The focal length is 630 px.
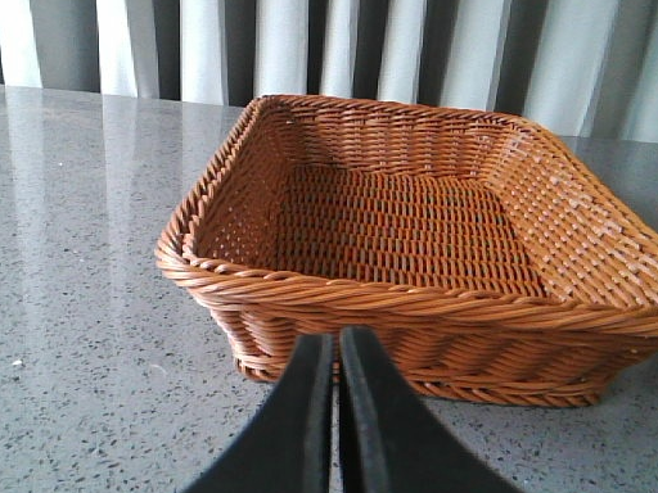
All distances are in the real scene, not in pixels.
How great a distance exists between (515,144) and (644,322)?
0.968ft

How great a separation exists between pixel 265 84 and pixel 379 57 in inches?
5.78

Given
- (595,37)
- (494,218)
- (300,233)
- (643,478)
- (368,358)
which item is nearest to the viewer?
(368,358)

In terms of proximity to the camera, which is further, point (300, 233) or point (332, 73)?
point (332, 73)

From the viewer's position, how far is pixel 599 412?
0.293 meters

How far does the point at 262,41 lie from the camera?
76.2cm

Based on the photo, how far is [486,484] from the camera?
0.068 m

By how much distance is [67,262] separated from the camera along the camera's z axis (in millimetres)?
391

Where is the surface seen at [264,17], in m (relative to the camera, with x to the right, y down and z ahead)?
(-0.078, -0.275, 0.747)

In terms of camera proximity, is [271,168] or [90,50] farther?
[90,50]

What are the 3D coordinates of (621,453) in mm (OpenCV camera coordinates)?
(123, 87, 269)

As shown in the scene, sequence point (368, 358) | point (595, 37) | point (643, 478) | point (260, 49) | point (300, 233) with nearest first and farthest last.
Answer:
1. point (368, 358)
2. point (643, 478)
3. point (300, 233)
4. point (595, 37)
5. point (260, 49)

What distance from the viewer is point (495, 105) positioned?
797 millimetres

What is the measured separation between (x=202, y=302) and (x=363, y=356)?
0.168m

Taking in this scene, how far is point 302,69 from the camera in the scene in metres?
0.768

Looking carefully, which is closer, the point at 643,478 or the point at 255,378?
the point at 643,478

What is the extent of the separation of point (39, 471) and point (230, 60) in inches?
24.14

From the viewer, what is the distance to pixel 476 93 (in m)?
0.751

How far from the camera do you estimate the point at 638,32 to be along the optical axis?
28.56 inches

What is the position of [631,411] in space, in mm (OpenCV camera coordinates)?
(140, 76, 295)

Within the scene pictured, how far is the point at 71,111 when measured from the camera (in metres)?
0.692

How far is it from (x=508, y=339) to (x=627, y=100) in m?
0.619

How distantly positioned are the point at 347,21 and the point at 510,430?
57.1cm
